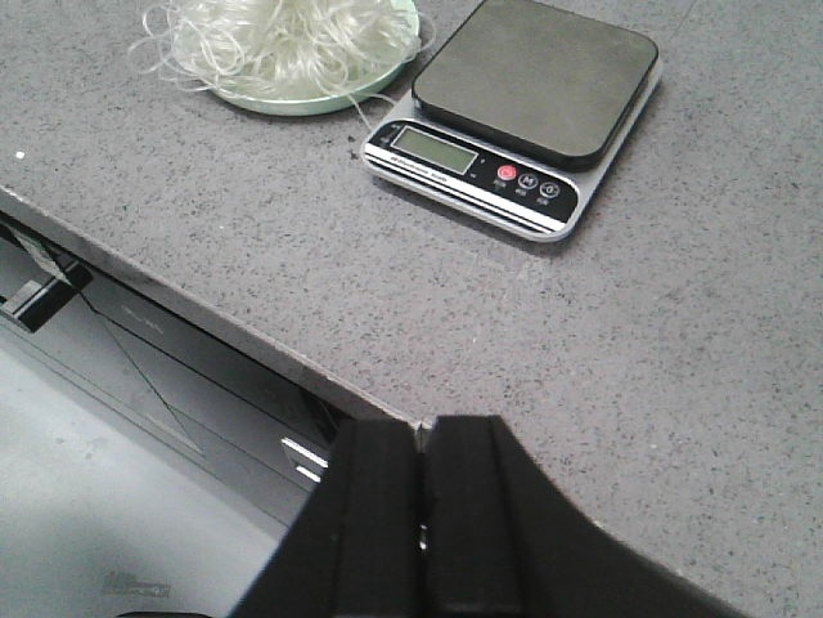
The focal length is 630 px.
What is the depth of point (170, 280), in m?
0.38
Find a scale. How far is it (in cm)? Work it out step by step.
Pixel: (507, 131)
Opposite edges: (431, 60), (611, 163)
Size in the image = sqrt((611 - 431)^2 + (163 - 60)^2) = 207 px
Actual size: about 14.1 cm
Distance from the camera = focal length * actual size / size in the image = 630 * 14.1 / 207 = 42.9 cm
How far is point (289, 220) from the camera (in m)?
0.41
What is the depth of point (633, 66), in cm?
43.6
